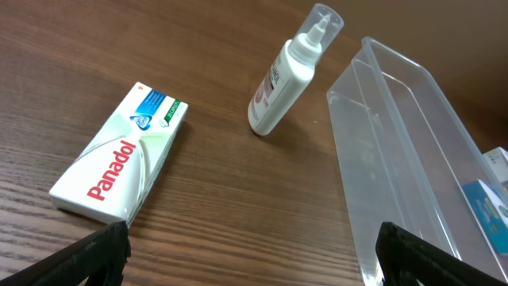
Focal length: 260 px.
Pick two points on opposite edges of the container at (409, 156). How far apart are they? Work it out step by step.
Real size: about 15.9 cm
Opposite edges: (342, 176), (478, 151)
Apparent size = sqrt((478 - 342)^2 + (176 - 151)^2) = 138 px
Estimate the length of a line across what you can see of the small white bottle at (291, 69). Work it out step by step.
Real size: about 3.9 cm
Opposite edges: (275, 60), (309, 80)
Apparent size = sqrt((309 - 275)^2 + (80 - 60)^2) = 39 px
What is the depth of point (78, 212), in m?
0.17
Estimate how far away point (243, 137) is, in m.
0.29
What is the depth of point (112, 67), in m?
0.27
